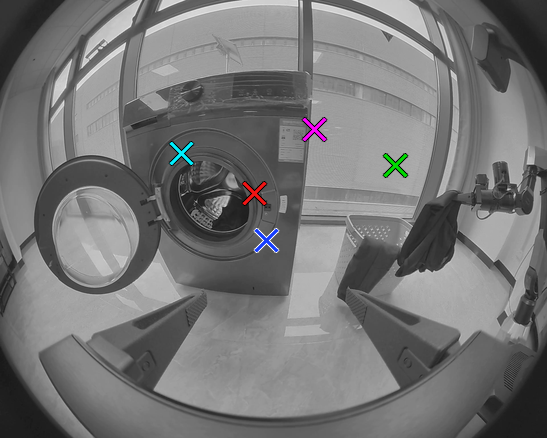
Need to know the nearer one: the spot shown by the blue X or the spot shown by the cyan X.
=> the spot shown by the cyan X
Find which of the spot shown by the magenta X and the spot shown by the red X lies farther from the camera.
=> the spot shown by the magenta X
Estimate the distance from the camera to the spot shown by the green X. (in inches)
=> 43.4 in
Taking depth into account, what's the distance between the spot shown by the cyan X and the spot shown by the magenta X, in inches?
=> 38.9 in
